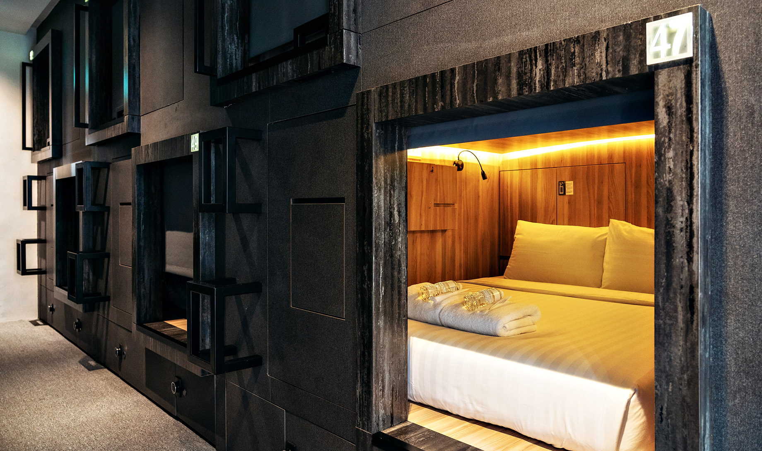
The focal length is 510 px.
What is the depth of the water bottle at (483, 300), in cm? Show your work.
Edges: (462, 304), (503, 294)
Actual size ≈ 19.2 cm
Size in the image = √((503 - 462)² + (304 - 294)²) = 42 px
Distance = focal length × actual size / size in the image = 510 × 19.2 / 42 = 233.1 cm
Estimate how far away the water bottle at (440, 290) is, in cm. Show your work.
Edges: (418, 298), (461, 283)
Actual size ≈ 23.6 cm
Size in the image = √((461 - 418)² + (298 - 283)²) = 46 px
Distance = focal length × actual size / size in the image = 510 × 23.6 / 46 = 261.7 cm
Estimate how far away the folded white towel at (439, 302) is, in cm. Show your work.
Edges: (407, 288), (462, 297)
Actual size ≈ 26.6 cm
Size in the image = √((462 - 407)² + (297 - 288)²) = 56 px
Distance = focal length × actual size / size in the image = 510 × 26.6 / 56 = 242.2 cm
